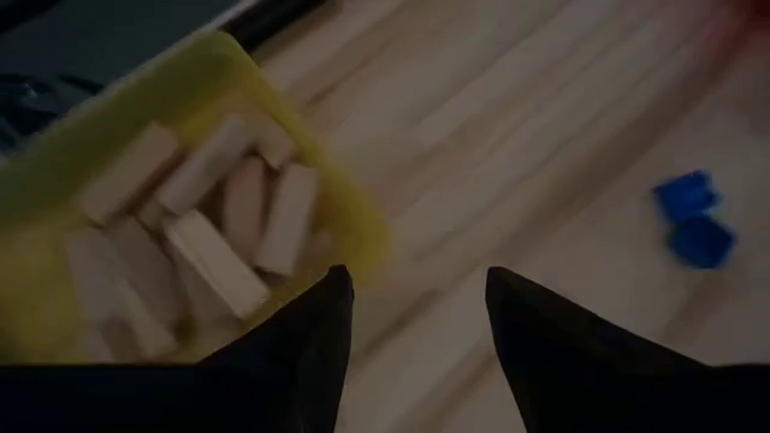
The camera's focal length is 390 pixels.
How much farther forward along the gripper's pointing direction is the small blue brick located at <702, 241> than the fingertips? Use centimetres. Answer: 18.9
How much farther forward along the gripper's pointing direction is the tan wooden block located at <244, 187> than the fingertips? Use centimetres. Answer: 16.1
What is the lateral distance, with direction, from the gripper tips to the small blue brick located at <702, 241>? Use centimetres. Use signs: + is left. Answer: -24.1
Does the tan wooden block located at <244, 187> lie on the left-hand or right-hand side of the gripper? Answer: left
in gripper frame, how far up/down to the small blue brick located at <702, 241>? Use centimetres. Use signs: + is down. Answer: 6.6
